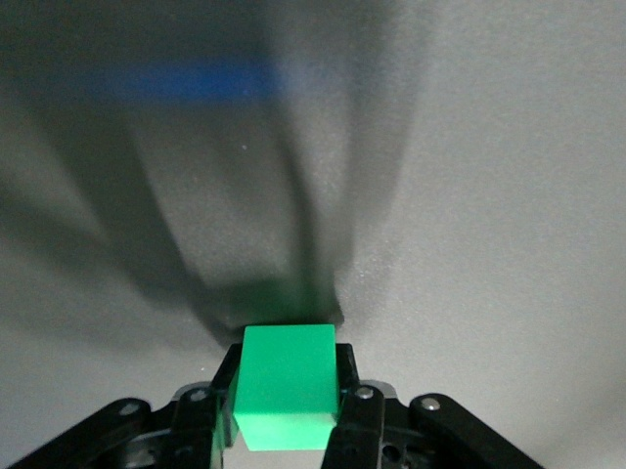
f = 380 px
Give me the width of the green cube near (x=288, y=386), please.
Best guess: 35 mm.
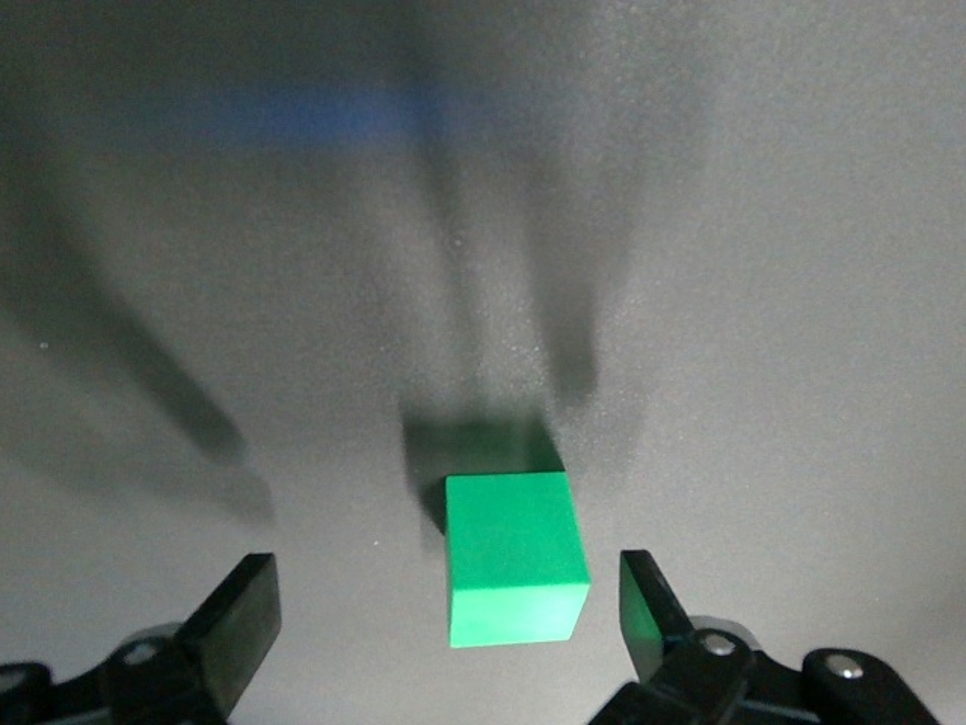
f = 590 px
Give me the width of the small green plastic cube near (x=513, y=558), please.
Best guess: 35 mm.
